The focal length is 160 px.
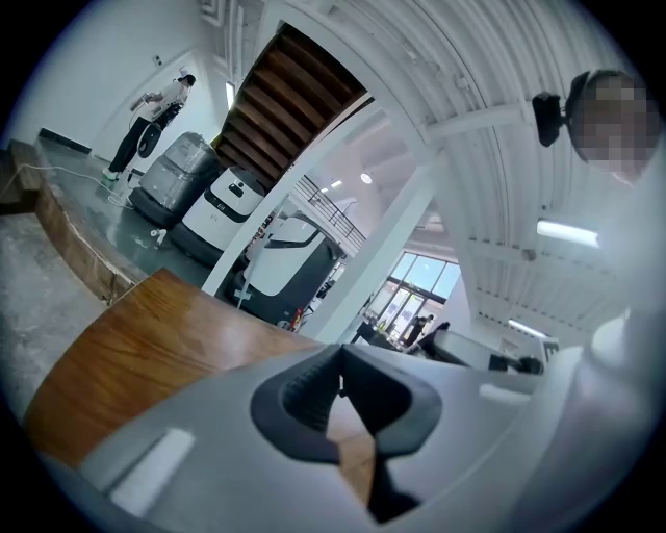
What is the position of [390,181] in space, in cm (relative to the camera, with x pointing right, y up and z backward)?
(221.6, 342.5, -568.6)

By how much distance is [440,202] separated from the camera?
1755 mm

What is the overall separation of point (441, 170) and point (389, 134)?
176.41 inches

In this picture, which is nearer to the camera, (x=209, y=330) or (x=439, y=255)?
(x=209, y=330)

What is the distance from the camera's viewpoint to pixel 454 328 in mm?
4478

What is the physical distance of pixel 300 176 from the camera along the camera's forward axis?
1.01 meters

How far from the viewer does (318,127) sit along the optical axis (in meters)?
1.52

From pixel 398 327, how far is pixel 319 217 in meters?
5.91

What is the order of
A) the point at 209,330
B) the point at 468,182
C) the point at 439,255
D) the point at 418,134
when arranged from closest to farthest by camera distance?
the point at 209,330 < the point at 418,134 < the point at 468,182 < the point at 439,255

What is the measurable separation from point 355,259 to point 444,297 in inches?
240.21

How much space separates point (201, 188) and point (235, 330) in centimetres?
198.7

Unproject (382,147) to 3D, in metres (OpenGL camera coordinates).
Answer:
(1.720, 4.397, -4.843)

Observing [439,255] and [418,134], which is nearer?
[418,134]

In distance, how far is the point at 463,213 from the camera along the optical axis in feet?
6.10

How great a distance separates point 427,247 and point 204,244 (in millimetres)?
7700

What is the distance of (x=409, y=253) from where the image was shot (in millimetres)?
7985

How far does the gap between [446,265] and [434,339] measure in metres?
7.69

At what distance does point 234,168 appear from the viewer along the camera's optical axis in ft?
4.34

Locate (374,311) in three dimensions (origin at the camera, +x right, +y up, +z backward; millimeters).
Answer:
(1934, -2279, -7612)

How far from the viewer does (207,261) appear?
1.36m

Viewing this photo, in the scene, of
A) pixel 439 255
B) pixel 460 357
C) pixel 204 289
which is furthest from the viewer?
pixel 439 255

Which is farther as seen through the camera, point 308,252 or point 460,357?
point 308,252

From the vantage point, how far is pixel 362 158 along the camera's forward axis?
5.85 metres
